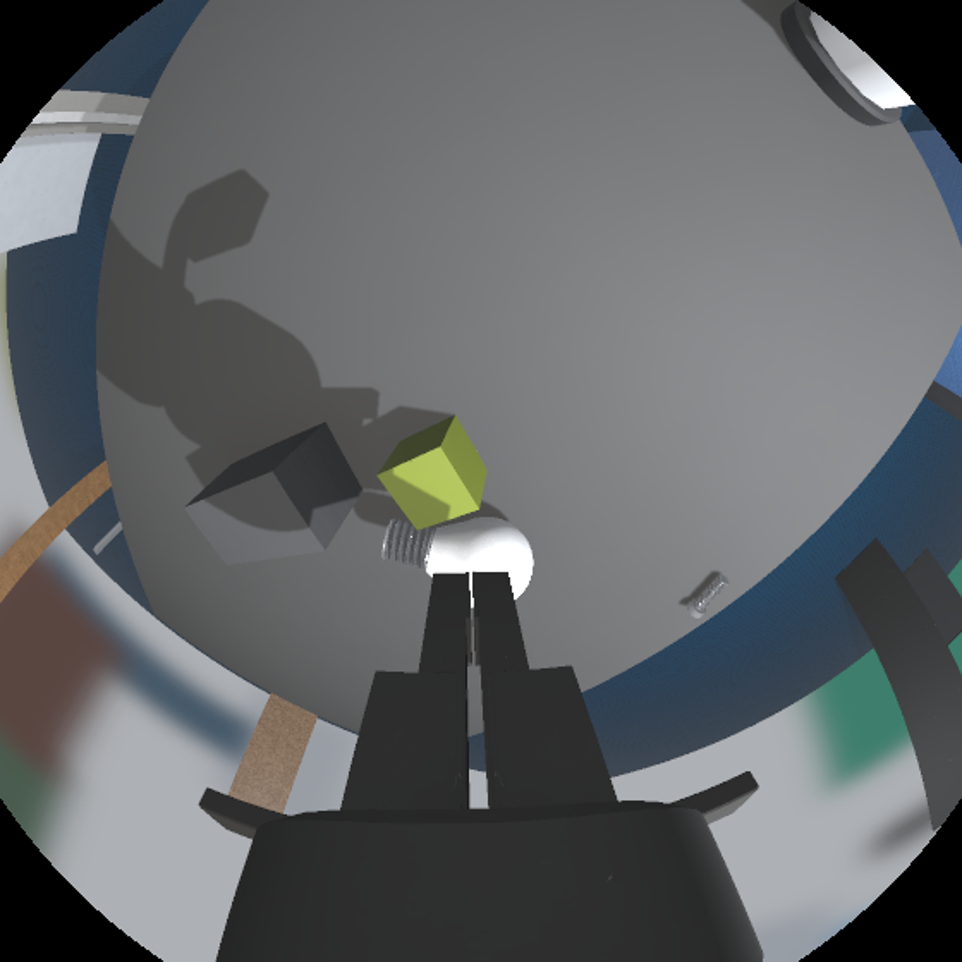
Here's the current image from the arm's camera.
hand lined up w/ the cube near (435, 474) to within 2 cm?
No.

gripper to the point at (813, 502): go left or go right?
Right.

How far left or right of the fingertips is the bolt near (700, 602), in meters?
0.172 m right.

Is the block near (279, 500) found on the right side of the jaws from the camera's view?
No.

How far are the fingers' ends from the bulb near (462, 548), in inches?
1.6 in.

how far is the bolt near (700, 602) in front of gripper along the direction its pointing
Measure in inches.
2.5 in.

